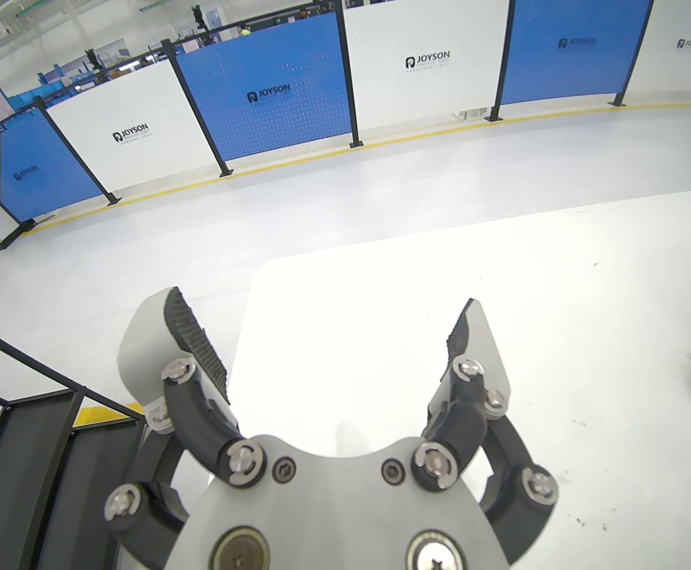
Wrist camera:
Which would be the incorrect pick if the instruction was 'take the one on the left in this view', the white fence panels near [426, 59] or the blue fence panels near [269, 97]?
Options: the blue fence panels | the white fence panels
the white fence panels
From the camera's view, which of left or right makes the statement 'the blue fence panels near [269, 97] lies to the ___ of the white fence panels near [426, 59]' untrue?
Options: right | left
right
